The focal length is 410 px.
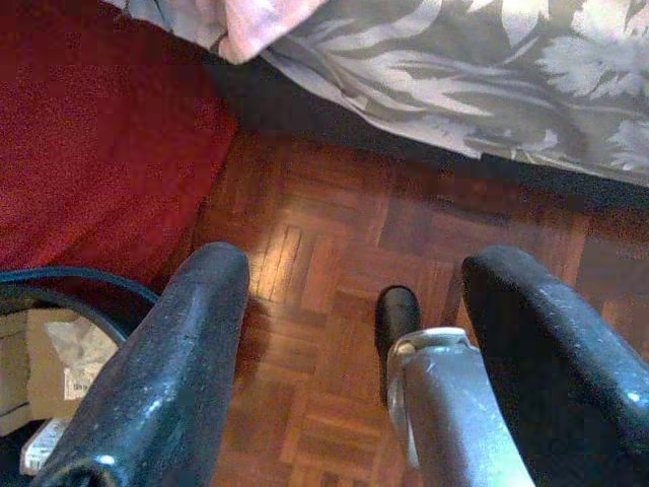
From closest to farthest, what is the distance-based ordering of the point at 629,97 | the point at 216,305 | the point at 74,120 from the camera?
the point at 216,305 < the point at 629,97 < the point at 74,120

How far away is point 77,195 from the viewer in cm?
40.8

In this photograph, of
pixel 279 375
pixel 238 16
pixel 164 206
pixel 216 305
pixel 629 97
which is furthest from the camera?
pixel 279 375

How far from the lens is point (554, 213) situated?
25.63 inches

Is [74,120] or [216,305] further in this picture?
[74,120]

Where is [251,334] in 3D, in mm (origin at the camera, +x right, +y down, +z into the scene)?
(-118, 149, 666)

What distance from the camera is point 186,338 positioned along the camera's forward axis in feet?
0.205

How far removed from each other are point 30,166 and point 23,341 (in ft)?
0.825

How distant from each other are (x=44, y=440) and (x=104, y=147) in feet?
1.168

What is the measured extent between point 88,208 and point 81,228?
23mm

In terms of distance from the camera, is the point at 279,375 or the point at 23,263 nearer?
the point at 23,263

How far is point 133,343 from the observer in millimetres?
62

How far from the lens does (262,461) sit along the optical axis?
0.662 metres

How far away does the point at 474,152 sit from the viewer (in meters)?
0.477

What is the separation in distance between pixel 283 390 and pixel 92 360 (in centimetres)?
28.7

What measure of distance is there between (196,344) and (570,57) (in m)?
0.342

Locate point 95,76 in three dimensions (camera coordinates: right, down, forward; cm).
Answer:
(-21.3, -15.6, 37.9)

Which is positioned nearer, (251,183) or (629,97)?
(629,97)

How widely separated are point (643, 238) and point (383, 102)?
53.3 cm

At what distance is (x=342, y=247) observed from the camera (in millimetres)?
663

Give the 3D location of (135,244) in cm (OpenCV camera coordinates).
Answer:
(-24.2, 0.1, 52.3)

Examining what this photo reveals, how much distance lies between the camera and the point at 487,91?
358 millimetres

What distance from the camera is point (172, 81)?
46.9 cm
